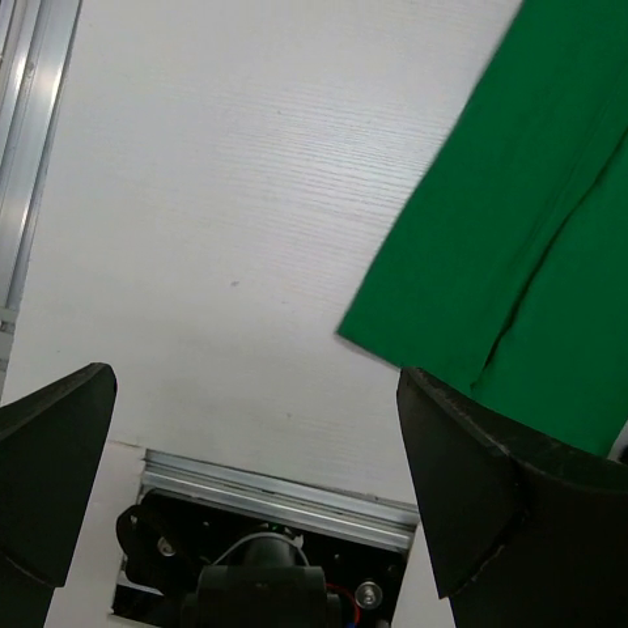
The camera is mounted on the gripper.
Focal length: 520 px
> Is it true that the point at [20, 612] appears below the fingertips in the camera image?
Yes
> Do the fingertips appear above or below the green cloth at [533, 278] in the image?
Below
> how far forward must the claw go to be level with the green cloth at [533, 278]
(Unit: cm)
~17.8 centimetres
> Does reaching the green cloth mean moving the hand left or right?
Right
